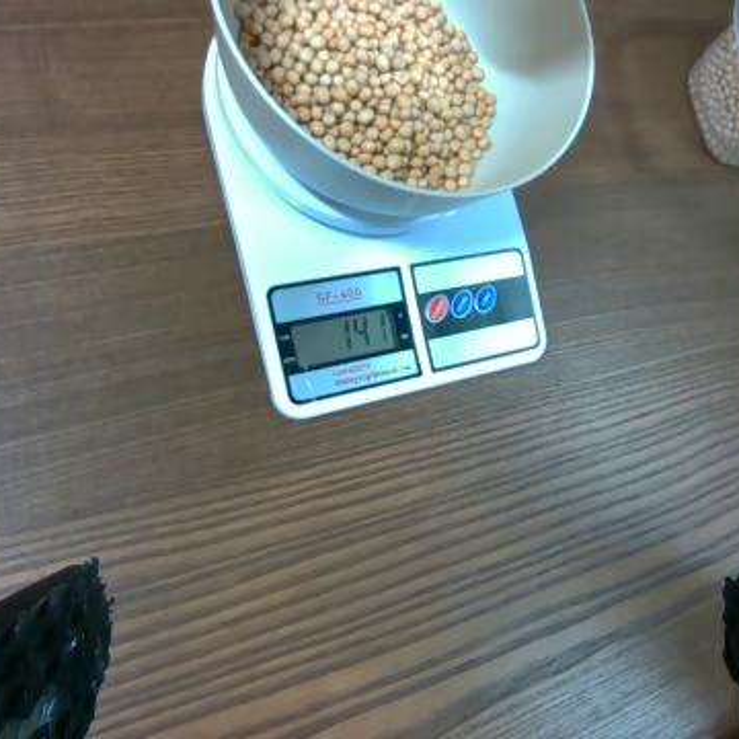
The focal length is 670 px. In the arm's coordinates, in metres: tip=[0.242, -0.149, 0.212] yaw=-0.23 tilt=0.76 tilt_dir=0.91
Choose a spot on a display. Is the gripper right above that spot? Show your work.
Display: at (345, 331)
Spot straight below the gripper: (246, 544)
Offset right in the image ≈ 0.036 m
Offset up in the image ≈ 0.099 m
Image right, in the arm's axes = (cos(yaw), sin(yaw)) = (cos(-0.23), sin(-0.23)) = (0.974, -0.228)
Image up, in the arm's axes = (-sin(yaw), cos(yaw)) = (0.228, 0.974)
Move = offset right × image right + offset up × image up = 0.036 × (0.974, -0.228) + 0.099 × (0.228, 0.974) = (0.058, 0.088) m
New position = tip + move = (0.242, -0.149) + (0.058, 0.088) = (0.300, -0.061) m
Distance to move = √(0.058² + 0.088²) = 0.105 m
Lined up (within 0.02 m)? 0.105 ≥ 0.02, so no
